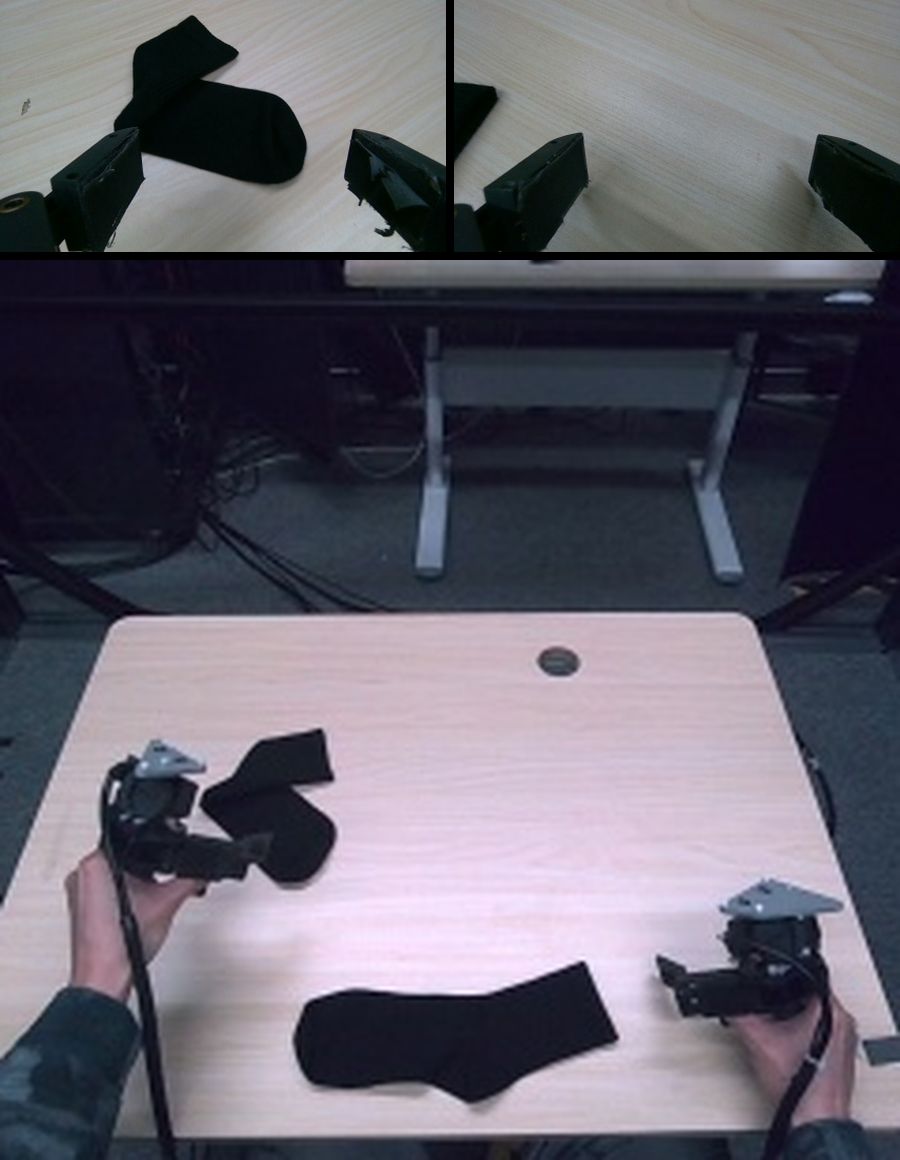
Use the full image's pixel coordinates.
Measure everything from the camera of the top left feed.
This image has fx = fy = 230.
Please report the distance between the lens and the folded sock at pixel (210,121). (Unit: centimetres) 19.3 cm
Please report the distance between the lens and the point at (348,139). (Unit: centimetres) 19.7 cm
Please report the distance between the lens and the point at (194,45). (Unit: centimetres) 22.7 cm
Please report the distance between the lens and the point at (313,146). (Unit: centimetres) 19.2 cm
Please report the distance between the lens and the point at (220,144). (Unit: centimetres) 18.5 cm
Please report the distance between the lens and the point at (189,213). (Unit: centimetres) 16.2 cm
